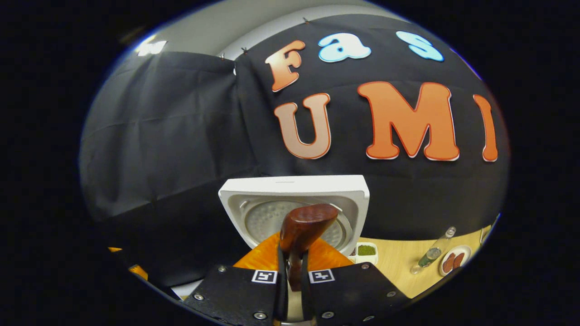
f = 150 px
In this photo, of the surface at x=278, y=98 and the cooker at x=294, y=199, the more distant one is the surface at x=278, y=98.
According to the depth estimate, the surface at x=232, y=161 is 74.2 centimetres from the camera.
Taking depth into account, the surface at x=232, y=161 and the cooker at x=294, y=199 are 64.9 centimetres apart.
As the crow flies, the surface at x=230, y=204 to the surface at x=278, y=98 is 60.9 centimetres.
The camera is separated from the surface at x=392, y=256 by 32.9 centimetres.
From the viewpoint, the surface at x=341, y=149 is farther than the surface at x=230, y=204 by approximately 29.9 centimetres.
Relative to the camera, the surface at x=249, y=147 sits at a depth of 81.7 centimetres.
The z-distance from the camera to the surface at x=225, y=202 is 21.4 centimetres.
